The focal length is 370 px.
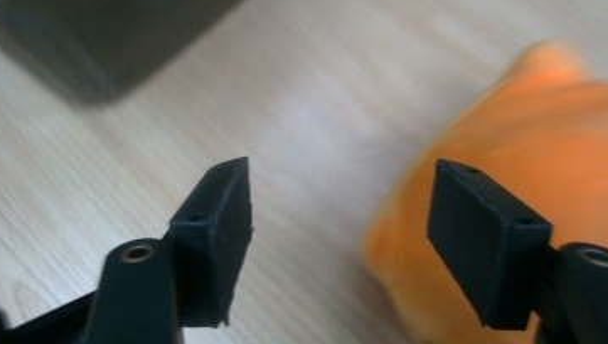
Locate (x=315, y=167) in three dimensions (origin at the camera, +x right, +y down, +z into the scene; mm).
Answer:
(7, -2, 206)

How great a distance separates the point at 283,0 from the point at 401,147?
0.13 m

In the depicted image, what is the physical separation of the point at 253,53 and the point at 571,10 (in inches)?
8.97

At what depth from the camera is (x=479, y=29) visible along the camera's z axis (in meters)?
0.25

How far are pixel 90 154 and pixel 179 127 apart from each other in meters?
0.05

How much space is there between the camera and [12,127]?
20.7 centimetres

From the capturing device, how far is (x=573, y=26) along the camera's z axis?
25.3cm

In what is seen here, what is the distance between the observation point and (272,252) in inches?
7.39

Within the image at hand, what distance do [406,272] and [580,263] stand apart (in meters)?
0.07

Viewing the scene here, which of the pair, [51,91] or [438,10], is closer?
[51,91]

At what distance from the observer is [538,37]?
24.7 centimetres

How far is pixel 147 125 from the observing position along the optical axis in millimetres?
211

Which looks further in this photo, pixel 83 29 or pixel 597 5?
pixel 597 5

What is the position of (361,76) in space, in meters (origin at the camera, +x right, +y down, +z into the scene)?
(0.036, -0.060, 0.229)

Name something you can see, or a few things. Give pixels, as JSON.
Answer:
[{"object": "orange toy", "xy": [556, 177]}]

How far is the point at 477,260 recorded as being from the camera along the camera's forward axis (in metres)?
0.08

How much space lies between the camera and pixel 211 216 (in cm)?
7.1

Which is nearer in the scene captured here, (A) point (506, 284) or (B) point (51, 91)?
(A) point (506, 284)
